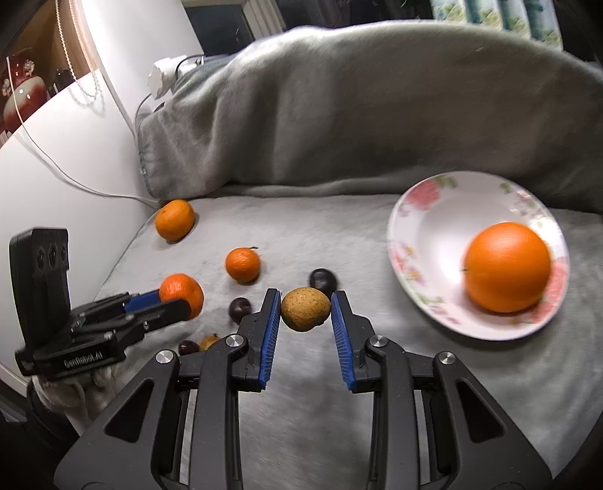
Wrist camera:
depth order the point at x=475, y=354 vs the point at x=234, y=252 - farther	the point at x=234, y=252
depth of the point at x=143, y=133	13.7 in
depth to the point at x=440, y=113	6.8 in
